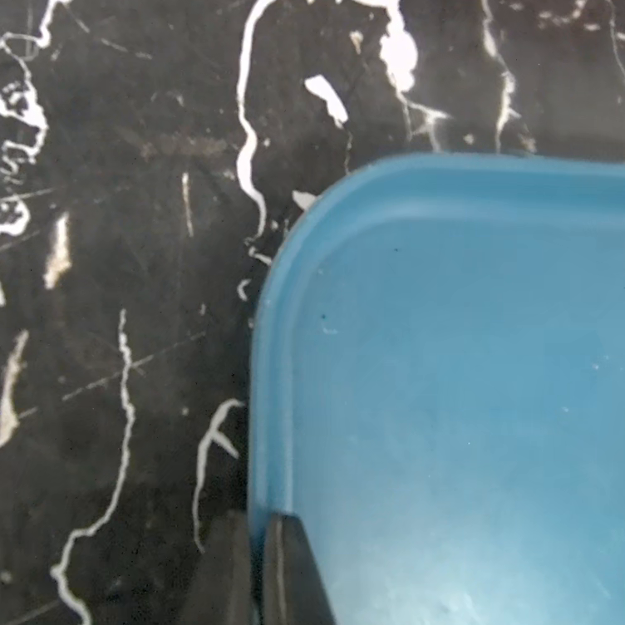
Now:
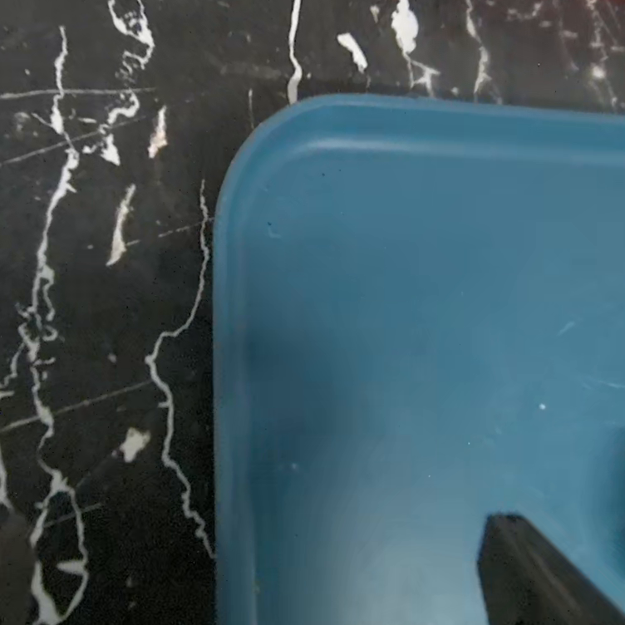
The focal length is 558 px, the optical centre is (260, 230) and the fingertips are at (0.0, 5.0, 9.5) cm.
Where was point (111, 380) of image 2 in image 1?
[5, 607]
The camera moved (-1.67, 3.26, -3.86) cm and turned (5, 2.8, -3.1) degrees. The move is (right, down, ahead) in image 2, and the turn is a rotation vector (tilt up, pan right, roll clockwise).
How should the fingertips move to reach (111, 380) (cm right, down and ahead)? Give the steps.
Match in image 1: (5, 607)
Lens distortion: small
Corrected for the turn = (5, 607) rotated by (-5, -2.8, 3.1) degrees = (-71, 677)
Disparity in y = 677 - 380 = 297 px
Pixels from centre = 677 - 230 = 447 px
Depth = (focal length · move down - pixels from centre · move ahead) / disparity = (558 · 3.26 - 447 · (-3.86)) / 297 = (1819.08 - (-1725.42)) / 297 = 3544.5 / 297 = 11.9 cm
Right of the camera ≈ -3.2 cm
Down from the camera ≈ 3.0 cm
From the fingertips = (right, down, depth) - fingertips = (-3.2, 3.0, 11.9) - (0.0, 5.0, 9.5) = (-3.2, -2.0, 2.4) cm
If I closed now, would that point be between the fingertips? no
